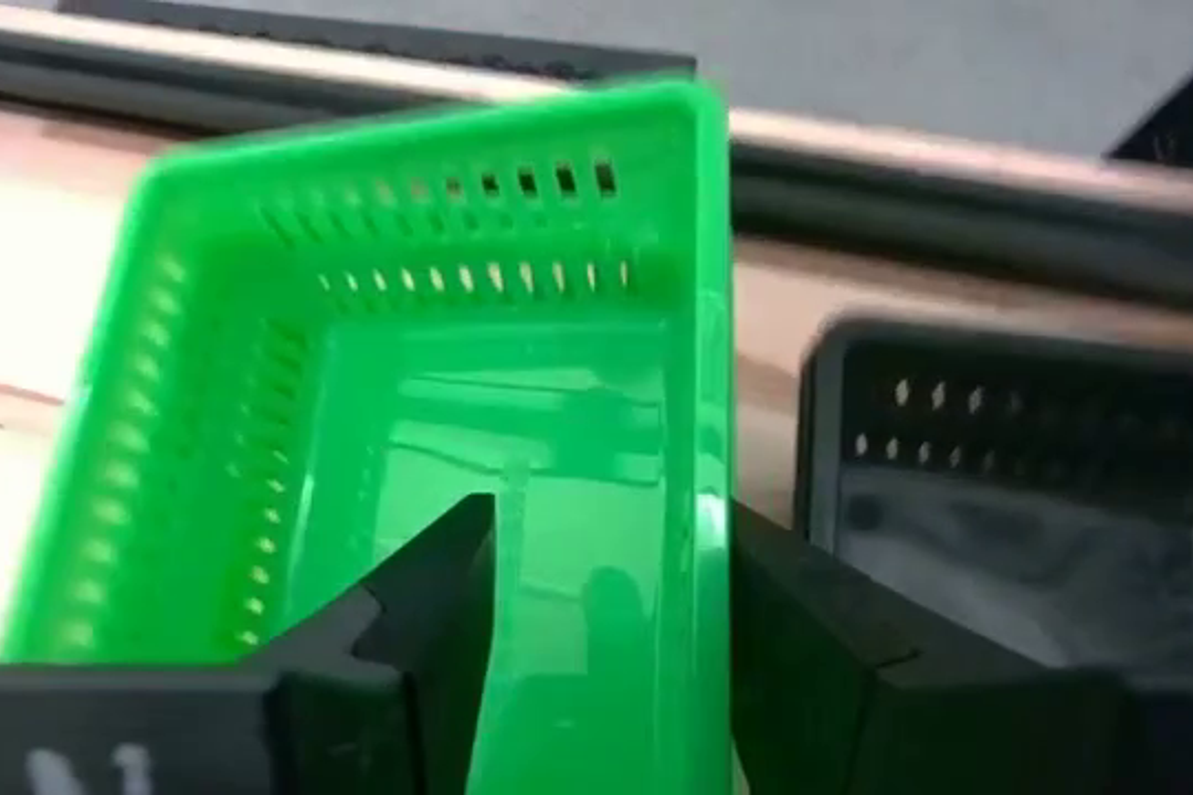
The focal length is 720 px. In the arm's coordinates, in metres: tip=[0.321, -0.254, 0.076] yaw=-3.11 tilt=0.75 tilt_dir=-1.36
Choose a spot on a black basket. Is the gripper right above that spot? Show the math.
Black basket: at (1010, 456)
Going straight down, the gripper lands at: (600, 564)
Gap right in the picture ~ 0.093 m
Gap up in the picture ~ 0.025 m
Picture right, in the arm's axes = (cos(yaw), sin(yaw)) = (cos(-3.11), sin(-3.11)) = (-1.000, -0.032)
Picture up, in the arm's axes = (-sin(yaw), cos(yaw)) = (0.032, -1.000)
Move = gap right * picture right + gap up * picture up = 0.093 * (-1.000, -0.032) + 0.025 * (0.032, -1.000) = (-0.092, -0.028) m
New position = tip + move = (0.321, -0.254) + (-0.092, -0.028) = (0.229, -0.282) m
Length of the move = sqrt((-0.092)**2 + (-0.028)**2) = 0.096 m
Lined up (within 0.02 m)? 0.096 >= 0.02, so no
